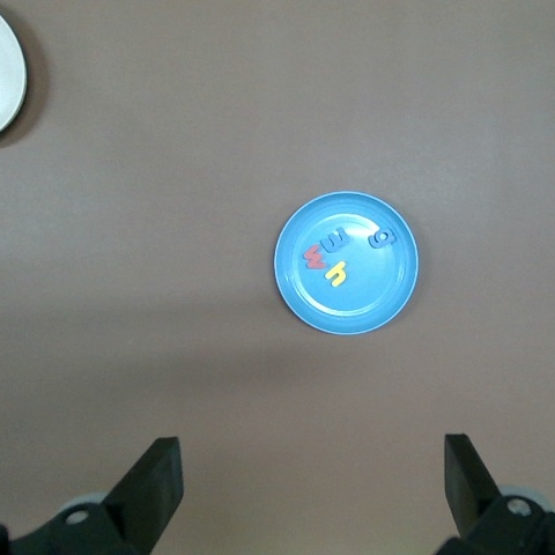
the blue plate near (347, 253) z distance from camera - 0.63 meters
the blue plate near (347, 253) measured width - 0.20 meters
